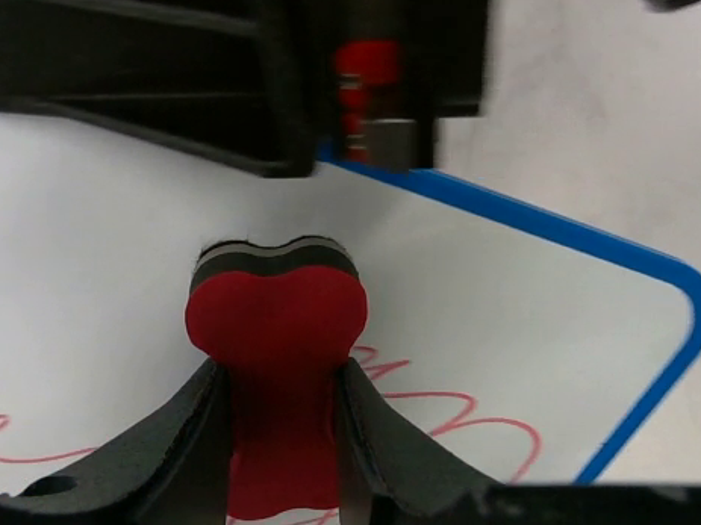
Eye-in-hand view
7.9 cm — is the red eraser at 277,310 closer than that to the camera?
no
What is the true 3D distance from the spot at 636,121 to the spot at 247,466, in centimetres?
approximately 29.0 cm
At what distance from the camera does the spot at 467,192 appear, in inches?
approximately 5.0 in
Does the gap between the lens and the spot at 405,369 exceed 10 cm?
yes
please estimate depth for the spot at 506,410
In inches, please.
approximately 6.1 in
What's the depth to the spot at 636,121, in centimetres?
approximately 33.3 cm
